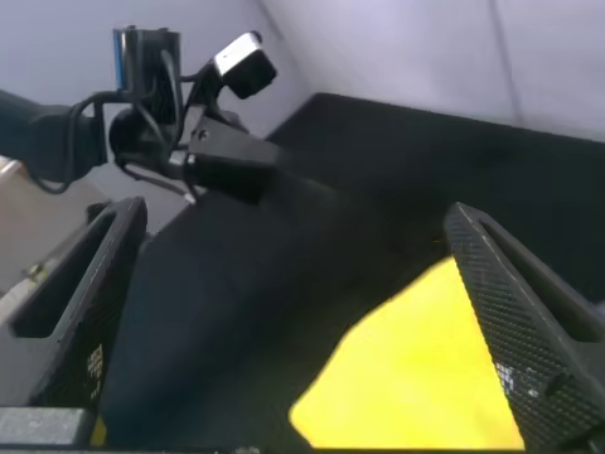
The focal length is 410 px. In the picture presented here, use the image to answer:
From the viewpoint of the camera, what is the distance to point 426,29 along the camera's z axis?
45.5 cm

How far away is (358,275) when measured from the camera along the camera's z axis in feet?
1.391

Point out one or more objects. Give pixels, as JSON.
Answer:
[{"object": "yellow towel", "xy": [434, 366]}]

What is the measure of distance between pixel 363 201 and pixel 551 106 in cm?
20.4

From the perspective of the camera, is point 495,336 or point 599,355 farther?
point 495,336

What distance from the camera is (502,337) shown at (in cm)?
10.0

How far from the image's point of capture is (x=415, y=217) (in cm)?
44.2

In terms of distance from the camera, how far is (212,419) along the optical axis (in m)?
0.388

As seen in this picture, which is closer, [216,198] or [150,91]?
[150,91]

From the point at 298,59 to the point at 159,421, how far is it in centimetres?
60.5

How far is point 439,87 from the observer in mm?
506

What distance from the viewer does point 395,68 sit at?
54.3 cm

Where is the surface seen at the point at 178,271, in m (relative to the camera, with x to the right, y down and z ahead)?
(-0.185, 0.066, 0.592)

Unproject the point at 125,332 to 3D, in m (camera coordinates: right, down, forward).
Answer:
(-0.249, 0.148, 0.553)

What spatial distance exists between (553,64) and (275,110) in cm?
47.0

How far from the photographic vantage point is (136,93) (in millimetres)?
306

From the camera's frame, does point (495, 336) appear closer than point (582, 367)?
No

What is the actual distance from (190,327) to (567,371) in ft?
1.525
